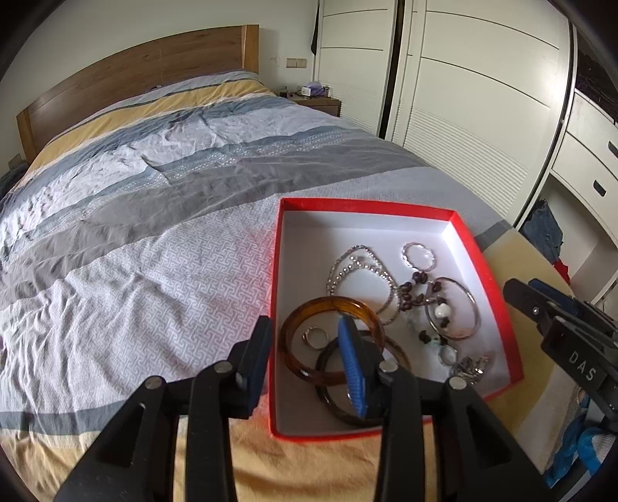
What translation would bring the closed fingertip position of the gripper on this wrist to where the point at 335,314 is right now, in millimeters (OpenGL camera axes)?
(25, -11, -64)

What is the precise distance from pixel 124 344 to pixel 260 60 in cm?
188.8

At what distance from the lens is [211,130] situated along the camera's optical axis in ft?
1.772

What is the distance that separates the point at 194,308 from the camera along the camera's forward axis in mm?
185

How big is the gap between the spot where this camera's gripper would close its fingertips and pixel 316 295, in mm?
75

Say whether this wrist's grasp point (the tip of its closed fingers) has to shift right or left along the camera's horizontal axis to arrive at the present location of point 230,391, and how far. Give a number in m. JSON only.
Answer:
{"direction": "left", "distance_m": 0.025}

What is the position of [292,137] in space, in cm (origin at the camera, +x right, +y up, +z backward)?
(-2.9, 27.7, -48.7)

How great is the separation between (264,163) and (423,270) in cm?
29.5

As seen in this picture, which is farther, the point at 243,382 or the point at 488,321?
the point at 488,321

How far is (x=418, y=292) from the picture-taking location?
0.209 metres

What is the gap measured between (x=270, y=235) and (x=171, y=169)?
28.7cm

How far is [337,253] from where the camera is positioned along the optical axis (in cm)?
23.6

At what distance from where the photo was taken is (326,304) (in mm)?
190

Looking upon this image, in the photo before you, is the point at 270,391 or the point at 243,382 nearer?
the point at 243,382

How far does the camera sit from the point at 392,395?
2.40 inches

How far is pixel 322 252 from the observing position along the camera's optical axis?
0.770ft

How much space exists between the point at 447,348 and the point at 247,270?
196 millimetres

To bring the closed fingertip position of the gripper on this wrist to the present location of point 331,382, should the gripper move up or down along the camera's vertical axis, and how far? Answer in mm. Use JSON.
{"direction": "down", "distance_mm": 45}

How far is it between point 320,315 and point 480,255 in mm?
176

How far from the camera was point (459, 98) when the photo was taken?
2.331 feet

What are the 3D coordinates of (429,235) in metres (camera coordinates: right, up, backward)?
(0.150, 0.029, -0.259)

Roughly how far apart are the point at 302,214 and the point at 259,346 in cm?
17.3

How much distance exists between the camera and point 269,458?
0.115 metres

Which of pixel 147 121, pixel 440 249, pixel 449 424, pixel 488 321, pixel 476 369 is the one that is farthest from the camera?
pixel 147 121

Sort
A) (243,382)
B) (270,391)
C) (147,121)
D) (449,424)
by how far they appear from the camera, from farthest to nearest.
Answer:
(147,121) > (270,391) > (243,382) > (449,424)

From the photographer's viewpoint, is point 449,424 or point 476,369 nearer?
point 449,424

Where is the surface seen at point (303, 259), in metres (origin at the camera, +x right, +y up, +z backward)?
(-0.002, 0.001, -0.227)
